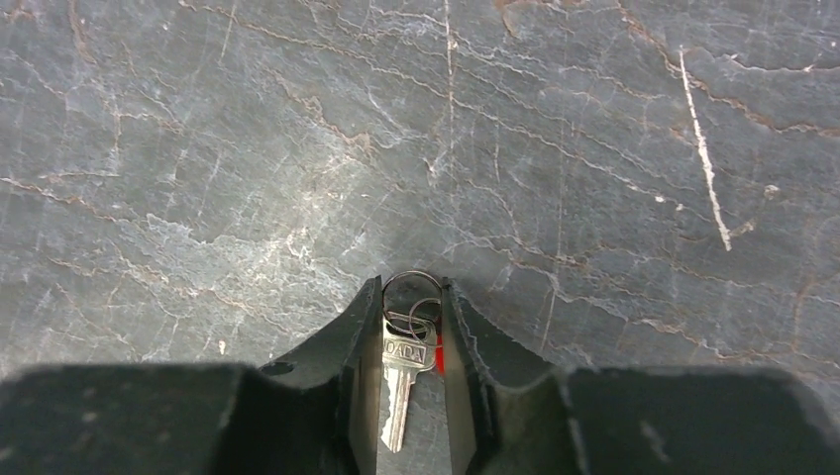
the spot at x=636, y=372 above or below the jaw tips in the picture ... below
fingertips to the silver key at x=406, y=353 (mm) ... 26
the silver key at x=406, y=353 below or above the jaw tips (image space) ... below
